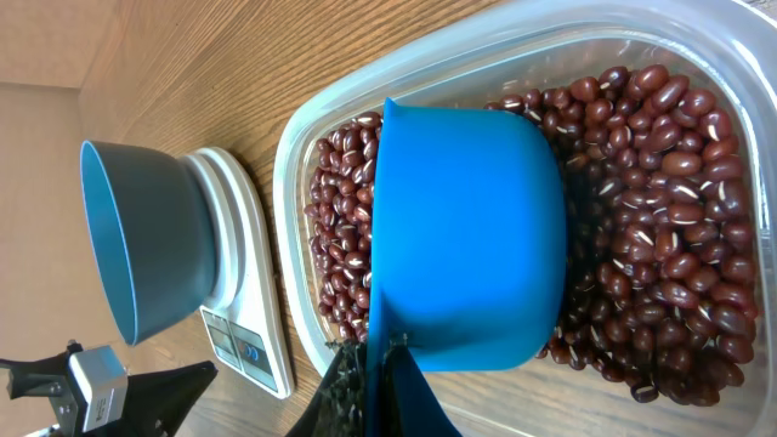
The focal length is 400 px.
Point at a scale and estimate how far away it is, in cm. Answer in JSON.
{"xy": [238, 310], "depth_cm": 34.5}
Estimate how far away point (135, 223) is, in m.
0.258
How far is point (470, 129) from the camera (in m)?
0.101
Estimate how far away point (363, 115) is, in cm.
13.0
